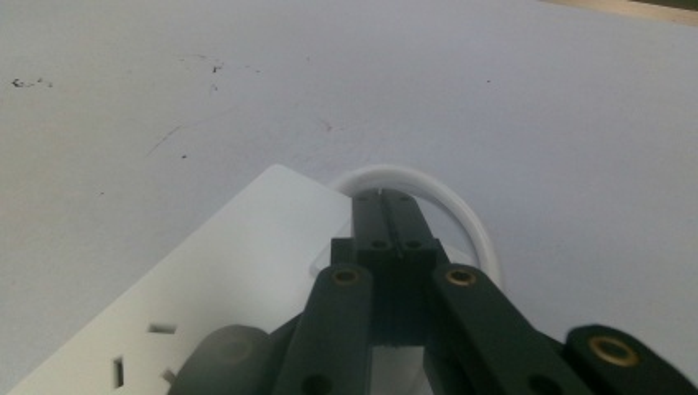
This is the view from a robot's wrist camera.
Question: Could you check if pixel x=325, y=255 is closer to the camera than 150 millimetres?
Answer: yes

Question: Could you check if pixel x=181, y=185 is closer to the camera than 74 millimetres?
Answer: no

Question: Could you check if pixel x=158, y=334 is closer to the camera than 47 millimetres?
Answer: no

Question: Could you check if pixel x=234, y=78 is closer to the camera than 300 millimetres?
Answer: yes

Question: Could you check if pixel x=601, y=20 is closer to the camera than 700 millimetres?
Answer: yes

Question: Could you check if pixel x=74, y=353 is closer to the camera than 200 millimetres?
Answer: yes

